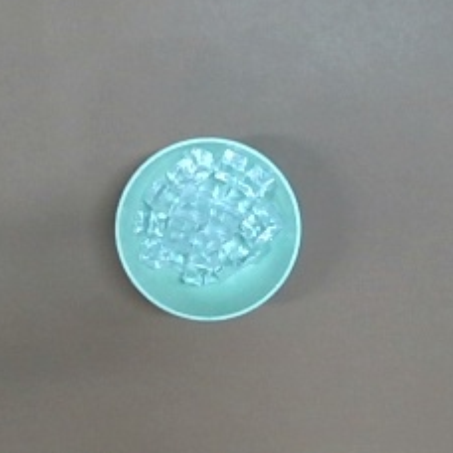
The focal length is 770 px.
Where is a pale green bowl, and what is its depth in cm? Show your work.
Position in the image: (235, 297)
Endpoints: (116, 229), (301, 229)
Span in pixels = 301 - 116 = 185 px
True span ≈ 13.6 cm
Depth = focal length · true span / span in pixels = 770 · 13.6 / 185 = 56.6 cm
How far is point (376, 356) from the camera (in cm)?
63.1
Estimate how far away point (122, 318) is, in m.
0.625
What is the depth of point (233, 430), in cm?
64.2
